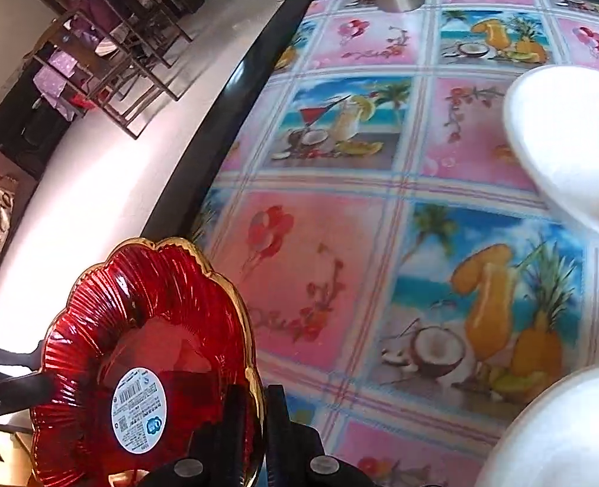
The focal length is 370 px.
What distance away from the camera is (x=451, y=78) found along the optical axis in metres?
0.286

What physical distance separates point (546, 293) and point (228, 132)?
0.326 m

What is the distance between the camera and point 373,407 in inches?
7.40

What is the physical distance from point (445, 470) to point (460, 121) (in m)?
0.244

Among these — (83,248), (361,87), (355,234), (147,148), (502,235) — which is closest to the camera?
(502,235)

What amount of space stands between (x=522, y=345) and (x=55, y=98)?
157.64 inches

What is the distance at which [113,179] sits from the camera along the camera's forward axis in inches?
81.42

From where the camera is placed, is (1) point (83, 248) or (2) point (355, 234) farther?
(1) point (83, 248)

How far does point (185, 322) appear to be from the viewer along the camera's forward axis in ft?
0.508

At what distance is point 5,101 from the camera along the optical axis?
2815 mm

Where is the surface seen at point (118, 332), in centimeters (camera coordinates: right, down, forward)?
(-9.4, 4.5, 16.9)

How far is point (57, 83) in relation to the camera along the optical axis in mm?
2702

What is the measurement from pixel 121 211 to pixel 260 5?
209.6 cm

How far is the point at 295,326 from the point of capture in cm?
23.4

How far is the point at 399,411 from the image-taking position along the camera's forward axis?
18.1cm

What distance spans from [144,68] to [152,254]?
2.325m

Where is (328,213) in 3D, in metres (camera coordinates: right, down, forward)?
(0.021, -0.022, 0.267)

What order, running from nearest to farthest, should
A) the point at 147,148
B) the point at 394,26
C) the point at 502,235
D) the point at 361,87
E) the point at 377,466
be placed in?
the point at 377,466, the point at 502,235, the point at 361,87, the point at 394,26, the point at 147,148

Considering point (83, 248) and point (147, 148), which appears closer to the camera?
point (83, 248)

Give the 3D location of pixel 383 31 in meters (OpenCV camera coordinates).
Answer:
(0.103, -0.245, 0.361)

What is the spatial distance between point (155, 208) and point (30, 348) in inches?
82.45

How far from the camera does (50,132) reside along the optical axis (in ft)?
10.040

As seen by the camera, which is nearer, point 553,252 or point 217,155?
point 553,252
